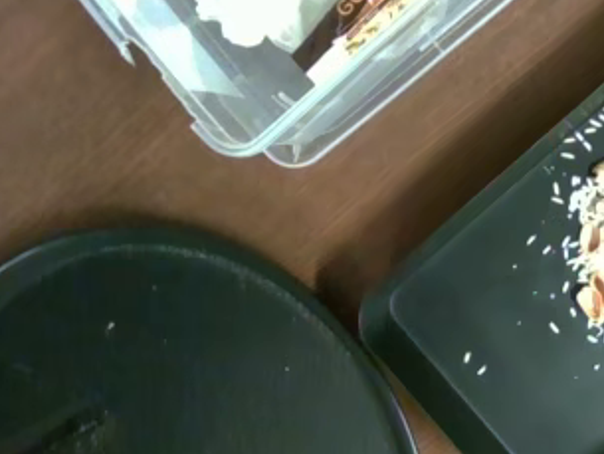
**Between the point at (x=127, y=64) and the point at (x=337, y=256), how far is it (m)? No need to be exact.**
Around 0.18 m, point to point.

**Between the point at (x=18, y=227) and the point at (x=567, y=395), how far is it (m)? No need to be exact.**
Around 0.37 m, point to point.

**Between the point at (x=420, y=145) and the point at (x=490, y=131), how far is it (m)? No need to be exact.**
Around 0.04 m, point to point.

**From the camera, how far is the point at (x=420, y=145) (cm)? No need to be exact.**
Approximately 37 cm.

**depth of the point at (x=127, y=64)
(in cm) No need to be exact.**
Around 43 cm.

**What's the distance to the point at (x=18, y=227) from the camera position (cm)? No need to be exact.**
Its depth is about 46 cm.

